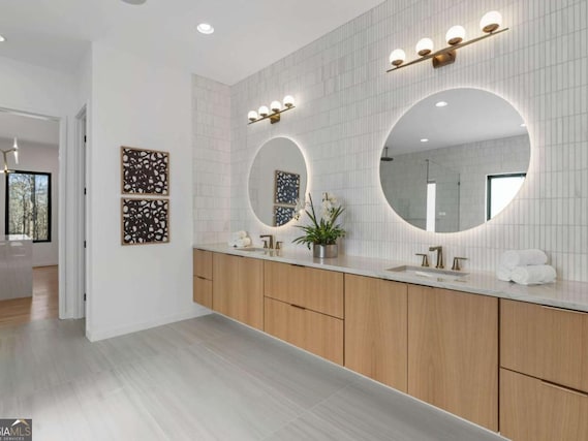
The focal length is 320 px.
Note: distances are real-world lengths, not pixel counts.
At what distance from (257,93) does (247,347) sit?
9.60 feet

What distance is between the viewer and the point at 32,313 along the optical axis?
13.7 feet

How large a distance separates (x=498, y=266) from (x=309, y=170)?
6.23ft

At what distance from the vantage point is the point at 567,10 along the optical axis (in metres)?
1.81

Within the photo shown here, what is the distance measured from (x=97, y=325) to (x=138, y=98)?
8.08 ft

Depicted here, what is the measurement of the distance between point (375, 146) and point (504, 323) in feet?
5.44

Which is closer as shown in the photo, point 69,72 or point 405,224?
point 405,224

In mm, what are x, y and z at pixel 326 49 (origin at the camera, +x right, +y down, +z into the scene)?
(315, -1676, 3095)

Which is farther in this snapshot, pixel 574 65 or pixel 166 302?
pixel 166 302

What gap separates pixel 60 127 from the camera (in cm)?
392

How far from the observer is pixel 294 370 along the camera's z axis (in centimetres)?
267

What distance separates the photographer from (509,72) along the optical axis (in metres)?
2.00

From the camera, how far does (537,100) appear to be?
6.20 feet

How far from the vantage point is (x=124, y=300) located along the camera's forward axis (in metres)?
3.45

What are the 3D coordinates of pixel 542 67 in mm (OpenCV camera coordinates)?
(1480, -912, 1878)

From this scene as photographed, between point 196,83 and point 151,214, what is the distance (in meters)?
1.77

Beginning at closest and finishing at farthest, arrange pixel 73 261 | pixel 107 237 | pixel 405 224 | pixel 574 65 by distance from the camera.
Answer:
pixel 574 65
pixel 405 224
pixel 107 237
pixel 73 261

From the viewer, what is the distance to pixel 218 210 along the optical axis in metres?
4.23

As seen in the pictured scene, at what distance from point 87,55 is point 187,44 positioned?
1102 millimetres

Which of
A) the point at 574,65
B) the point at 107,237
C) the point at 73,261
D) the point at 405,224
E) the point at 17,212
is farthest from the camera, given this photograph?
the point at 17,212

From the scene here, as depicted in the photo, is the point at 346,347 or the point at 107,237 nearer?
the point at 346,347

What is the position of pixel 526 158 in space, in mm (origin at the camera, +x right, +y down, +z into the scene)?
(1432, -382, 1940)

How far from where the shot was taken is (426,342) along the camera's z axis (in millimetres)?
1816
